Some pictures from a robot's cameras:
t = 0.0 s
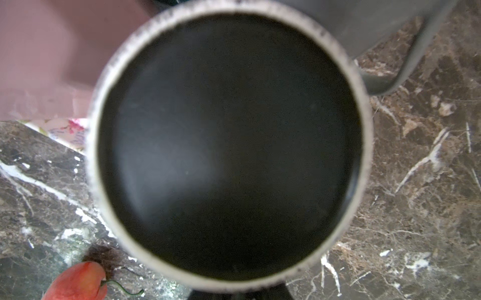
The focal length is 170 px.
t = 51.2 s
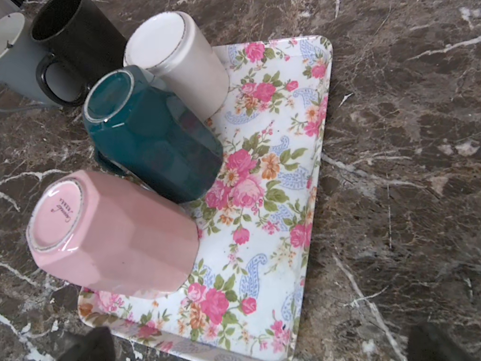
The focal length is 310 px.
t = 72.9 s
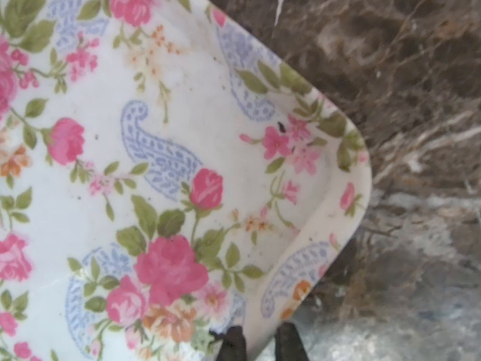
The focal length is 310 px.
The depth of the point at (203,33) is 10.2 centimetres.
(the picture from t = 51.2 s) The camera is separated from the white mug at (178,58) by 28.8 centimetres.
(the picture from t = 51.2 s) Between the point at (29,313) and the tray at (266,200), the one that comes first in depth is the tray at (266,200).
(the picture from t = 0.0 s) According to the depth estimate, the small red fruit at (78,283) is 13.8 centimetres from the camera.
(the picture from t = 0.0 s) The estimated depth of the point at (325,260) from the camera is 18.0 centimetres.
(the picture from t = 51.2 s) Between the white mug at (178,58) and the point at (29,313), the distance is 29.5 centimetres.
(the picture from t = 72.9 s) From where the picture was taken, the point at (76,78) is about 11.4 centimetres away.
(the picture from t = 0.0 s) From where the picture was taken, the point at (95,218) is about 15.5 centimetres away.
